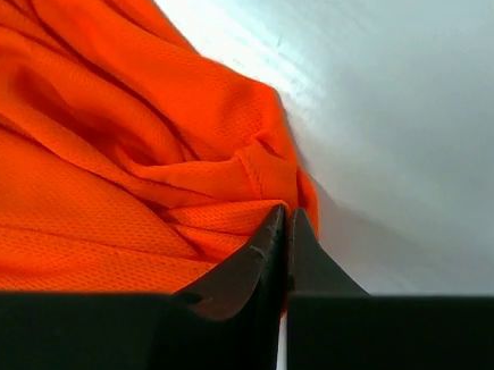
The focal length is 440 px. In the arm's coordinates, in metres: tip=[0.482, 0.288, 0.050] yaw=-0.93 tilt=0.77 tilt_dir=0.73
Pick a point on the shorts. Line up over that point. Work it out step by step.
Shorts: at (274, 175)
Going straight down, the gripper lands at: (290, 205)
Offset right in the image: about -0.005 m
Offset up in the image: about 0.013 m
Image right, in the arm's axes = (cos(yaw), sin(yaw)) = (cos(-0.93), sin(-0.93)) = (0.598, -0.802)
Image up, in the arm's axes = (-sin(yaw), cos(yaw)) = (0.802, 0.598)
Move = offset right * image right + offset up * image up = -0.005 * (0.598, -0.802) + 0.013 * (0.802, 0.598) = (0.007, 0.012) m
Target = tip + move = (0.482, 0.288) + (0.007, 0.012) = (0.489, 0.300) m
Distance to move = sqrt(0.007^2 + 0.012^2) = 0.014 m
Already lined up (within 0.02 m)? 0.014 < 0.02, so yes
